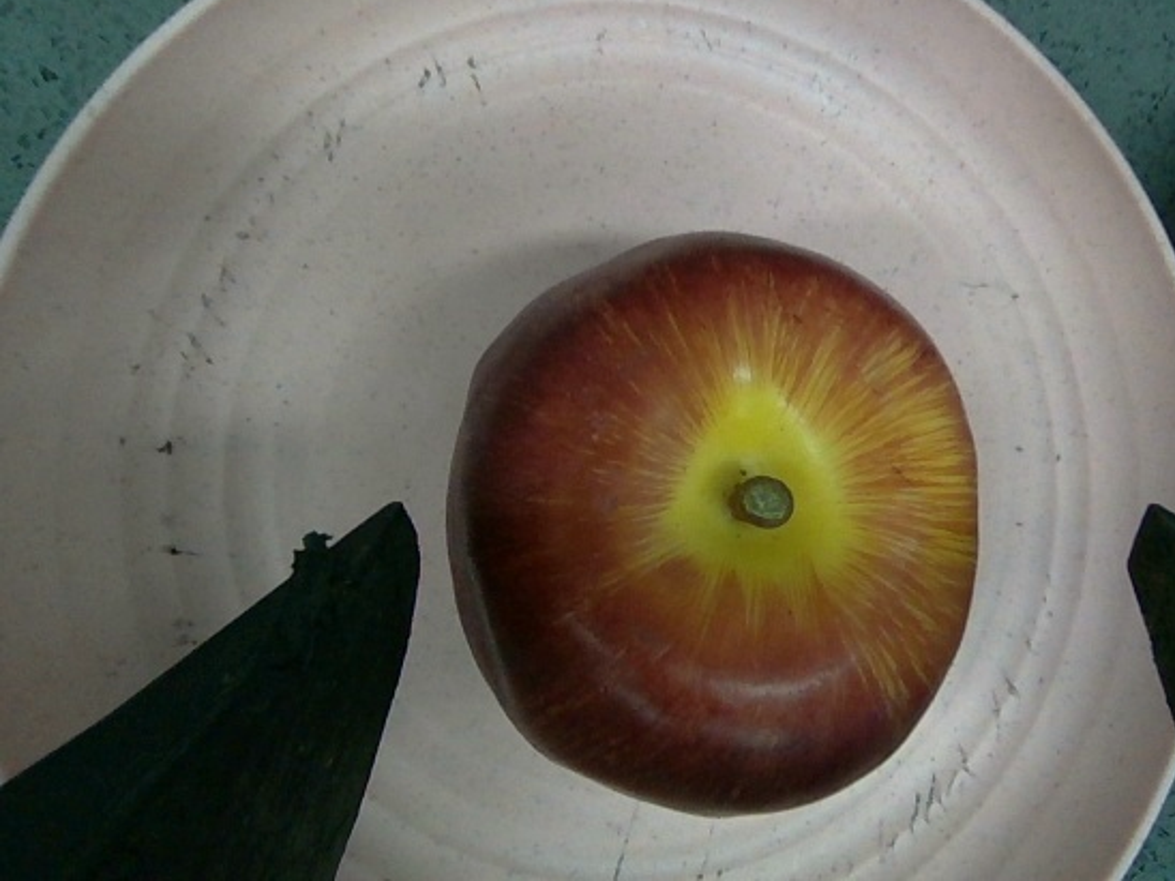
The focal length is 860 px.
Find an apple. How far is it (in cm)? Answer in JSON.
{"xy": [712, 489], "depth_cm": 10.0}
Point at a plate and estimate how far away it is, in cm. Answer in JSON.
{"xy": [483, 82], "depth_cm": 16.9}
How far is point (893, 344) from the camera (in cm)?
10.8
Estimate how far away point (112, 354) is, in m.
0.14
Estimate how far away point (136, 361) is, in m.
0.14
